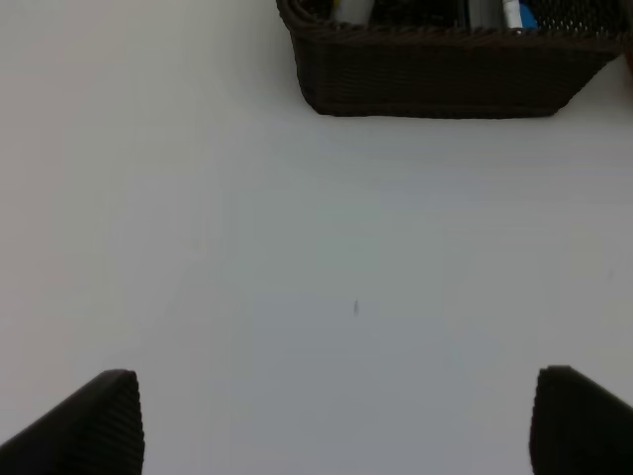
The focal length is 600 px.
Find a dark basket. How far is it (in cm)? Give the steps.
Pixel: (445, 69)
Opposite edges: (296, 59), (611, 59)
Apparent span = 611 - 296 = 315 px
Physical span ≈ 24.6 cm
Depth = focal length * physical span / apparent span = 600 * 24.6 / 315 = 46.9 cm
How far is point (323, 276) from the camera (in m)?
0.43
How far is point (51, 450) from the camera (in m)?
0.09
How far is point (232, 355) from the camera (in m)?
0.38
